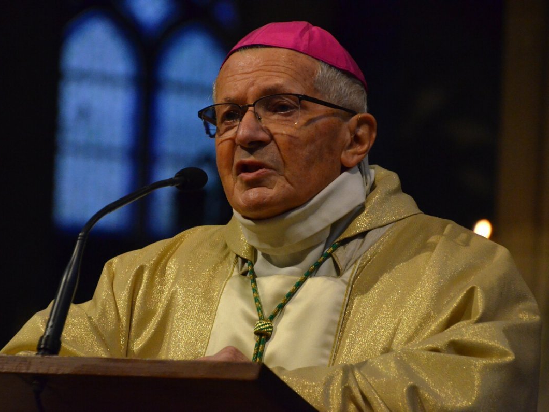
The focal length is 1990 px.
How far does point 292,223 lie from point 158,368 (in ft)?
8.67

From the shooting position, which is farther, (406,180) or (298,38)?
(406,180)

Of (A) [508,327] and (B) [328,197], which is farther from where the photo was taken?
(B) [328,197]

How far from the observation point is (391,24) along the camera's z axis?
20330 millimetres

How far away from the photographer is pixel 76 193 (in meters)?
20.0

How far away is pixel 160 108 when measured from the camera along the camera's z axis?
21389 mm

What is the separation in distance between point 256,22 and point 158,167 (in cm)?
187

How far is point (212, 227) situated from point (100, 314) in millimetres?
991

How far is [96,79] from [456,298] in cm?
1560

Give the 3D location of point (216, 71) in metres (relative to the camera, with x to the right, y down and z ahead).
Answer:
(-0.64, -1.48, 21.95)

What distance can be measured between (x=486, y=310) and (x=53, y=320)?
142 cm

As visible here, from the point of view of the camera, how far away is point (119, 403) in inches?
173

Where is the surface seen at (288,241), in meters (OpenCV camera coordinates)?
(0.05, 0.12, 6.57)

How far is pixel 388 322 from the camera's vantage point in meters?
6.02

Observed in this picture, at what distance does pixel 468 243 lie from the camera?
6.38 meters

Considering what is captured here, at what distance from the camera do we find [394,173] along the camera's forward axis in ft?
23.7

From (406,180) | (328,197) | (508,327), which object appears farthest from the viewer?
(406,180)

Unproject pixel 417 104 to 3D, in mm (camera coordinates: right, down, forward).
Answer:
(1408, -1002, 19674)

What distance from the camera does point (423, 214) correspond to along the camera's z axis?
22.8 ft

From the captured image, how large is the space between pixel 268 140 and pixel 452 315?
1.07 metres

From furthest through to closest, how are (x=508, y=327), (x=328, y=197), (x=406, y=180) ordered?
(x=406, y=180) → (x=328, y=197) → (x=508, y=327)

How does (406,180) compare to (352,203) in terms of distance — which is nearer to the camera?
(352,203)

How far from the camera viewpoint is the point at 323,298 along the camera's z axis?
20.8 ft
